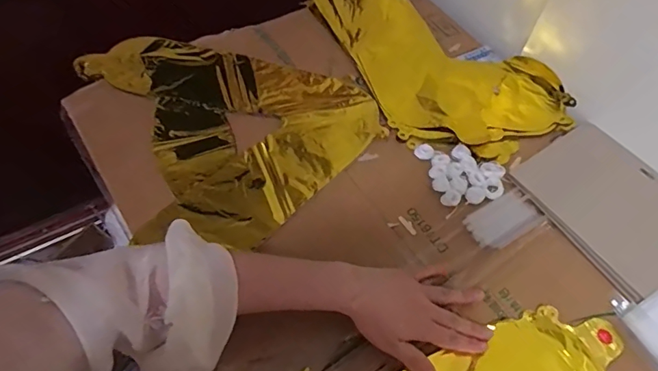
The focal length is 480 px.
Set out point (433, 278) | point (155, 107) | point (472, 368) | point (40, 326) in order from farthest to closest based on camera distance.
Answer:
1. point (155, 107)
2. point (433, 278)
3. point (472, 368)
4. point (40, 326)

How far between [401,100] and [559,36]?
22.7cm

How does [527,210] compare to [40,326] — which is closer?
[40,326]

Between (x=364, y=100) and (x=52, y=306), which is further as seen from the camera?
(x=364, y=100)

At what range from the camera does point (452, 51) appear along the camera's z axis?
74.0 cm

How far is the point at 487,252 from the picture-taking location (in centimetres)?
54.2

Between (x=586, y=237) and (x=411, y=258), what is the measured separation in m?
0.30

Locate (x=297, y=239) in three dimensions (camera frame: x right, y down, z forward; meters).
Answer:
(-0.035, 0.061, 0.537)

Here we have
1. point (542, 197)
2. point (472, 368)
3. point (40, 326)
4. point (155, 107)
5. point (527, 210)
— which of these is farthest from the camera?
point (542, 197)

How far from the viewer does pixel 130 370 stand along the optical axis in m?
1.02

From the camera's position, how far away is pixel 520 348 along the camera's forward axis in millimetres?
485

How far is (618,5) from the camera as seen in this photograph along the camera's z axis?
583 mm

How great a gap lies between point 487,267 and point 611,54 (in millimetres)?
337

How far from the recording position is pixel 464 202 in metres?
0.57

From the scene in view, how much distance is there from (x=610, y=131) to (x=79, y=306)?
0.68 m

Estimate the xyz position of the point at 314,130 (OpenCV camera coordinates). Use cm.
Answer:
(-1.9, -7.1, 61.8)

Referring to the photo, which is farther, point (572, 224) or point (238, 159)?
point (572, 224)

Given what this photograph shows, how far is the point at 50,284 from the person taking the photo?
1.094 ft

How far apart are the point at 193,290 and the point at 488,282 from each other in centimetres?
31.4

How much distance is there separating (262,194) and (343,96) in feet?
0.63

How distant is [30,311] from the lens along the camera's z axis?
0.31 m

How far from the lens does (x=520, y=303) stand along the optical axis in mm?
511

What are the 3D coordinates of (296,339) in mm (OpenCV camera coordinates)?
(-33, 155, 481)
